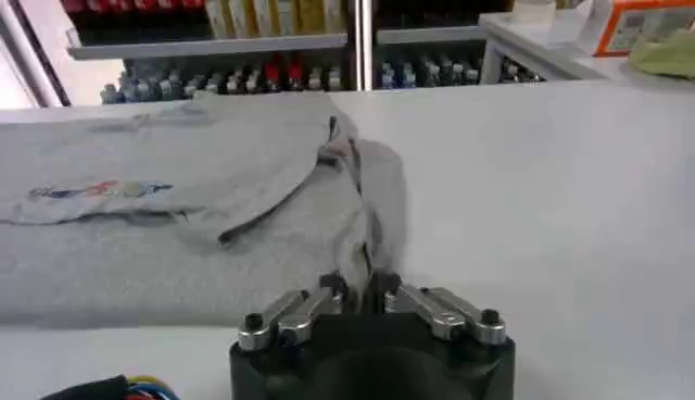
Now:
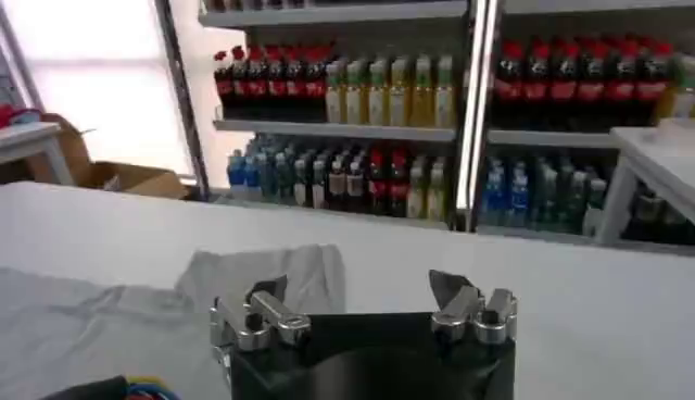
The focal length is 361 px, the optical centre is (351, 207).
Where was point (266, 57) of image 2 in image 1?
out of view
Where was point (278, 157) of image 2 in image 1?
[163, 85]
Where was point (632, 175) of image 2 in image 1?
[498, 54]
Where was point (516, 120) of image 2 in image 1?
[399, 18]
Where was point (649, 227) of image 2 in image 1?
hidden
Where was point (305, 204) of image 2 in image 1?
hidden
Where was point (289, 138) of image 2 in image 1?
[171, 65]
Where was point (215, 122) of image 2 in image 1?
[71, 49]
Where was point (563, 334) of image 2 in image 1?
[473, 133]
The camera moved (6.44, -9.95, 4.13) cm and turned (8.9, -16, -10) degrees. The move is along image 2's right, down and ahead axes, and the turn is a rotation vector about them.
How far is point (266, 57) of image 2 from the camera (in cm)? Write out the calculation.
Same point in image 1: out of view, so can't triangulate
Depth by eye: about 127.0 cm
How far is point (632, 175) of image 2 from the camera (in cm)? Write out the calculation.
Same point in image 1: (498, 54)
Lens distortion: small
With the camera's turn undone = (498, 54) rotated by (-8.9, 16, 10) degrees = (647, 136)
Parallax in y = 136 - 175 = -39 px
Pixels from centre = 136 - 207 = -71 px
Depth = (focal length * move down - pixels from centre * move ahead) / parallax = (361 * (-9.95) - (-71) * 4.13) / (-39) = (-3591.95 - (-293.23)) / (-39) = -3298.72 / (-39) = 84.6 cm
